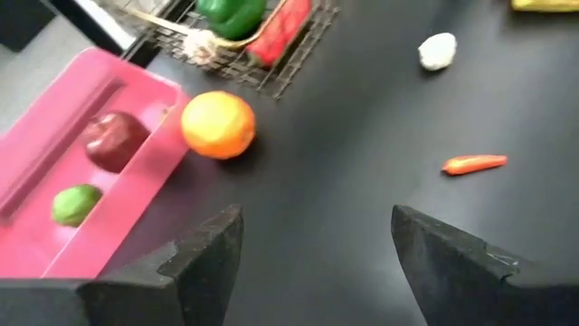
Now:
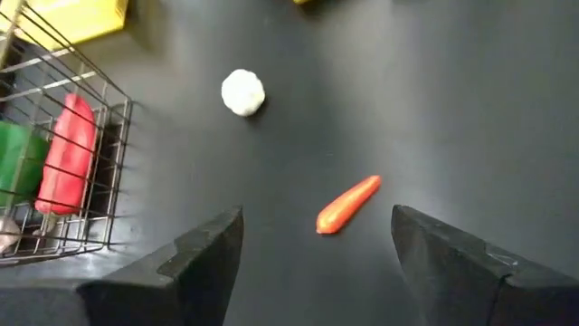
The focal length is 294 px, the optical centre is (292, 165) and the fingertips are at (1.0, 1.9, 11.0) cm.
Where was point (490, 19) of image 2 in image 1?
out of view
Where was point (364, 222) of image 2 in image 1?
[475, 180]
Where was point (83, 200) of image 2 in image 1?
[276, 61]
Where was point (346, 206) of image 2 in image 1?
[473, 163]
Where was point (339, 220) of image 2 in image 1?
[462, 169]
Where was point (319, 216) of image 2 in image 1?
[450, 160]
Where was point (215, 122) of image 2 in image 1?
[398, 62]
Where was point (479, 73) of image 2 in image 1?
out of view
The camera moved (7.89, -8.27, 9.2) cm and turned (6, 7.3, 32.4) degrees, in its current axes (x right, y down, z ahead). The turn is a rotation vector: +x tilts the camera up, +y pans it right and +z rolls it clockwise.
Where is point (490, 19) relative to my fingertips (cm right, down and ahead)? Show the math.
Same point in image 1: out of view, so can't triangulate
Estimated depth ≈ 22.4 cm
Right of the camera ≈ 15.4 cm
Down from the camera ≈ -11.3 cm
Offset = (right, down, depth) − fingertips = (15.4, -11.3, 22.4) − (1.0, 1.9, 11.0) = (14.4, -13.2, 11.4) cm
Would closing now pinch that exact spot? no
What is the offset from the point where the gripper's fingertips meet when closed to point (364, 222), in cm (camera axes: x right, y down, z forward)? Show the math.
Same point in image 1: (475, 180)
Lens distortion: small
Without the rotation = (475, 180) rotated by (-6, -7.3, -32.4) degrees = (417, 124)
Parallax in y = 124 − 222 = -98 px
Pixels from centre = 124 − 165 = -41 px
Depth = (focal length × move down − pixels from centre × move ahead) ÷ parallax = (294 × (-8.27) − (-41) × 9.2) ÷ (-98) = (-2431.38 − (-377.2)) ÷ (-98) = -2054.18 ÷ (-98) = 21.0 cm
Right of the camera = (x − centre x) × depth ÷ focal length = (364 − 292) × 21.0 ÷ 294 = 5.1 cm
Down from the camera = (y − centre y) × depth ÷ focal length = (222 − 165) × 21.0 ÷ 294 = 4.1 cm
Offset = (right, down, depth) − fingertips = (5.1, 4.1, 21.0) − (1.0, 1.9, 11.0) = (4.1, 2.2, 10.0) cm
Would closing now pinch that exact spot? no
